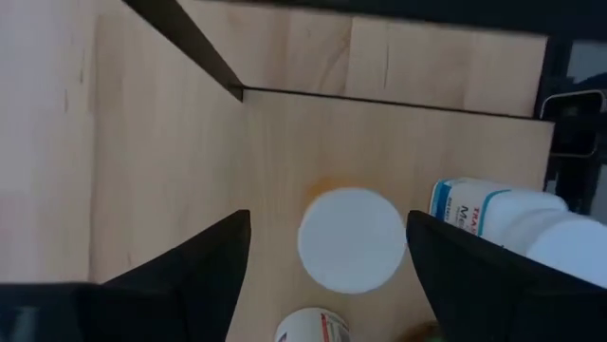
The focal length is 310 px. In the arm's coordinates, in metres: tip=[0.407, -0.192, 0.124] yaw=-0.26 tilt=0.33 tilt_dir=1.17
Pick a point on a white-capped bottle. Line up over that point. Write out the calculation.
White-capped bottle: pixel (351, 237)
Where the gripper would land: (328, 218)
Error right in the image ≈ 0.009 m
Error up in the image ≈ -0.008 m
Image right, in the arm's axes = (cos(yaw), sin(yaw)) = (cos(-0.26), sin(-0.26)) = (0.966, -0.257)
Image up, in the arm's axes = (-sin(yaw), cos(yaw)) = (0.257, 0.966)
Move = error right × image right + error up × image up = 0.009 × (0.966, -0.257) + (-0.008) × (0.257, 0.966) = (0.007, -0.010) m
Goal = tip + move = (0.407, -0.192) + (0.007, -0.010) = (0.414, -0.202) m
Length of the move = √(0.007² + (-0.010)²) = 0.012 m
Lined up to begin with (within 0.02 m)? 0.012 < 0.02, so yes
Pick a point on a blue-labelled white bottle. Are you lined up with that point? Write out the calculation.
Blue-labelled white bottle: pixel (494, 215)
Where the gripper would land: (328, 218)
Error right in the image ≈ 0.074 m
Error up in the image ≈ 0.000 m
Image right, in the arm's axes = (cos(yaw), sin(yaw)) = (cos(-0.26), sin(-0.26)) = (0.966, -0.257)
Image up, in the arm's axes = (-sin(yaw), cos(yaw)) = (0.257, 0.966)
Move = error right × image right + error up × image up = 0.074 × (0.966, -0.257) + 0.000 × (0.257, 0.966) = (0.071, -0.019) m
Goal = tip + move = (0.407, -0.192) + (0.071, -0.019) = (0.478, -0.211) m
Length of the move = √(0.071² + (-0.019)²) = 0.073 m
Lined up (within 0.02 m)? 0.073 ≥ 0.02, so no
